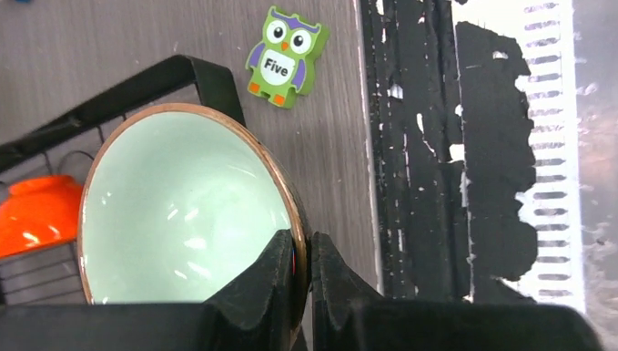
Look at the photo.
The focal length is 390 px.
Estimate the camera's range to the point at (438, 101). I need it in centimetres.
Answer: The camera is 28.4 cm from the point at (438, 101).
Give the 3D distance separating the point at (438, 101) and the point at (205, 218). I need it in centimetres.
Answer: It's about 18.6 cm.
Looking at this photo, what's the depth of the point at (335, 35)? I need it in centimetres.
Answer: Around 31.1 cm.
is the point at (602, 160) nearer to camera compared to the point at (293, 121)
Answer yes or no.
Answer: yes
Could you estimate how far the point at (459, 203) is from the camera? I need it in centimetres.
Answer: About 28.4 cm.
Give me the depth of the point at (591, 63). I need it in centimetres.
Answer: Approximately 24.5 cm.
